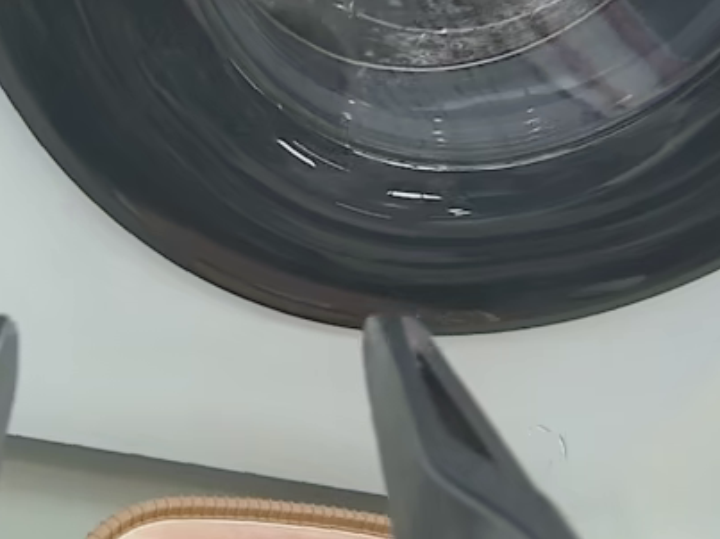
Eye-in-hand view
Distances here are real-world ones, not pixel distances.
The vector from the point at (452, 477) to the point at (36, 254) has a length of 448mm.
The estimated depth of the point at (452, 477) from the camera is 90mm.
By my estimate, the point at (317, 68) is 462mm from the camera.
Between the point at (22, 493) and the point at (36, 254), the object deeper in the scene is the point at (22, 493).
